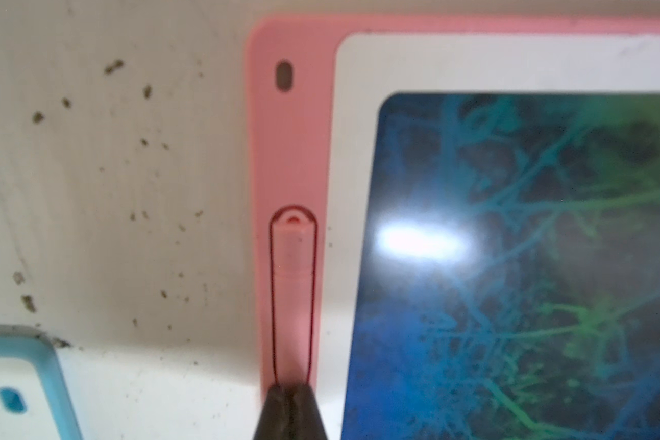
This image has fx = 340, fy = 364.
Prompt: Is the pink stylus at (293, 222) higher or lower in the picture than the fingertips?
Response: higher

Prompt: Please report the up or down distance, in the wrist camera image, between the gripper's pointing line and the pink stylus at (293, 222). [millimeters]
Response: 53 millimeters up

